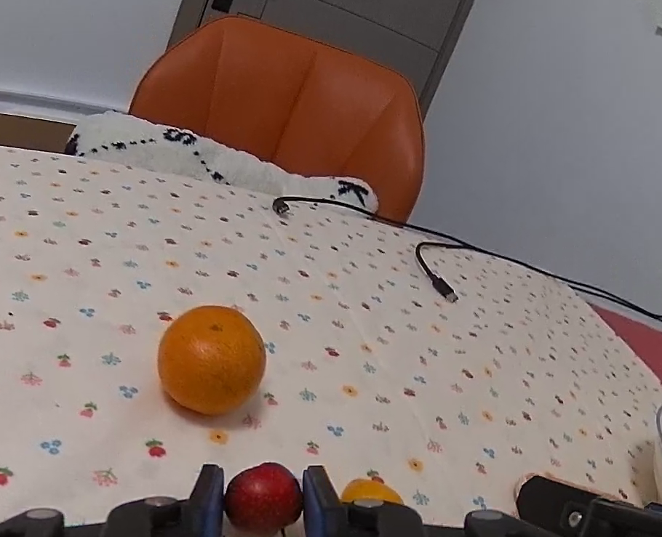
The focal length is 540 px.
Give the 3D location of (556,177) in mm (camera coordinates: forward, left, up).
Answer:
(1294, -578, 246)

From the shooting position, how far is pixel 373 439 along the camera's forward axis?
0.231 metres

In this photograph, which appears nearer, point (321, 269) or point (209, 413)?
point (209, 413)

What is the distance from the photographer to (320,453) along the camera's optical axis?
20.9 centimetres

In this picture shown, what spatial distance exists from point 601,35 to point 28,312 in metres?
1.450

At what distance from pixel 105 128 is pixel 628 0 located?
1268 mm

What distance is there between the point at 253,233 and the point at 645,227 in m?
0.991

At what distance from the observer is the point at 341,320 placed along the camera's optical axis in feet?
1.055

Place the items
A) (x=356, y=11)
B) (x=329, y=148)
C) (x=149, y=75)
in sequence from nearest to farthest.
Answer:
(x=149, y=75), (x=329, y=148), (x=356, y=11)

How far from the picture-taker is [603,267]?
1129 millimetres

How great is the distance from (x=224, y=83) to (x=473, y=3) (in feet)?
4.076

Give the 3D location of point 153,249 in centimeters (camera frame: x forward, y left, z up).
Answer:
(31.2, 10.5, 1.3)

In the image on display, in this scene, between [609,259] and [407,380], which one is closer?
[407,380]

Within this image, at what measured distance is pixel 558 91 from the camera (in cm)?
132.5

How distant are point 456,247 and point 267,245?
0.908ft

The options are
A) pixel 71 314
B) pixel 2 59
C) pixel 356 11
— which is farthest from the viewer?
pixel 356 11

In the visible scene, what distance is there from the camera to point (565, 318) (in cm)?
53.2

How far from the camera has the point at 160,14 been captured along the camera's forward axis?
1.424 metres

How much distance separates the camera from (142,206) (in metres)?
0.363

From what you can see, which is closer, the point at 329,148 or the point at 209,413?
the point at 209,413

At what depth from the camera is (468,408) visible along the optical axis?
28.7 centimetres

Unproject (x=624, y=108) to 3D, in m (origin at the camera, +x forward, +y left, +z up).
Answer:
(1.126, -0.706, 0.404)

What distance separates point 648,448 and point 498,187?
1.213m
